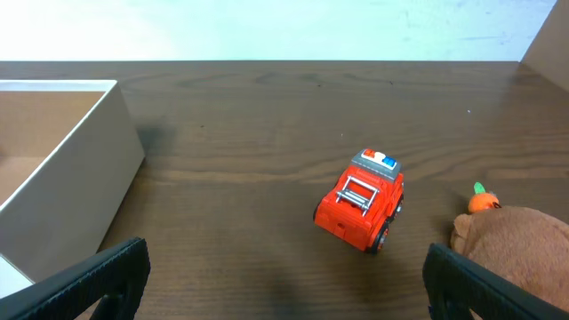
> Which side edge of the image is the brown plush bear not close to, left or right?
Left.
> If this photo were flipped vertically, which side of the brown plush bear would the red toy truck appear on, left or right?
Left.
